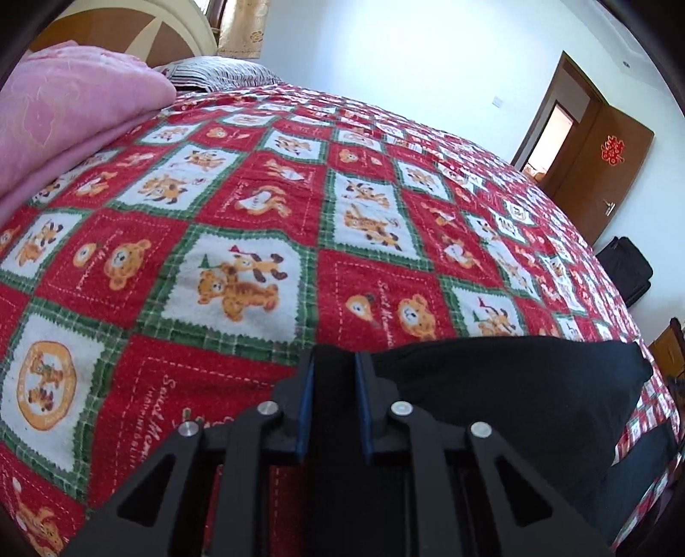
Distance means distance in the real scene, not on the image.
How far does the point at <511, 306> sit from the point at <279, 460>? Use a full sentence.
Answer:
distance from the point at <279, 460> to the point at <511, 306> is roughly 23.2cm
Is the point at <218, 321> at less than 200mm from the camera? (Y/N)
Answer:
Y
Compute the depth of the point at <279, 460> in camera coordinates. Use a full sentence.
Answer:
Along the camera's viewing axis, the point at <279, 460> is 6.1cm out.
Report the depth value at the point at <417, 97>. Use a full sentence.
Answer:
From the viewpoint of this photo, the point at <417, 97> is 159.3cm away.
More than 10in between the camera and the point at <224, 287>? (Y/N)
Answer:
N
